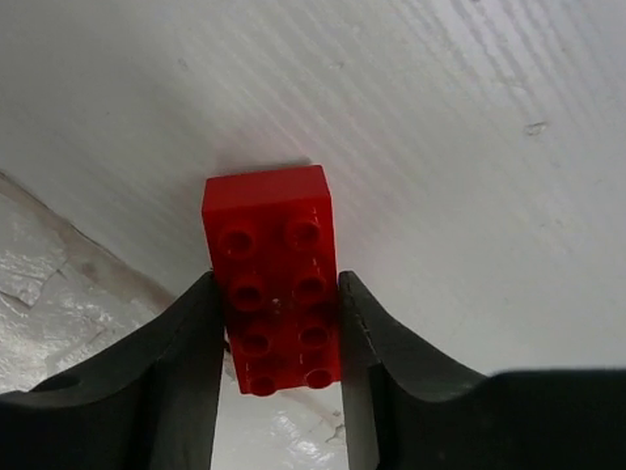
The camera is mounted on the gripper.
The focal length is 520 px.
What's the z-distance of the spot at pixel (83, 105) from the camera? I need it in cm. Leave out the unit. 13.0
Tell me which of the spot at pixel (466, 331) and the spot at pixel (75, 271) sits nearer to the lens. spot at pixel (75, 271)
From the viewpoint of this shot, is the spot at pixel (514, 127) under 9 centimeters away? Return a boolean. false
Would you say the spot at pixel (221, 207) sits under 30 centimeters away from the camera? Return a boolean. true
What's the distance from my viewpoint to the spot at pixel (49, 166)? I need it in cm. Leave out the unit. 13.6
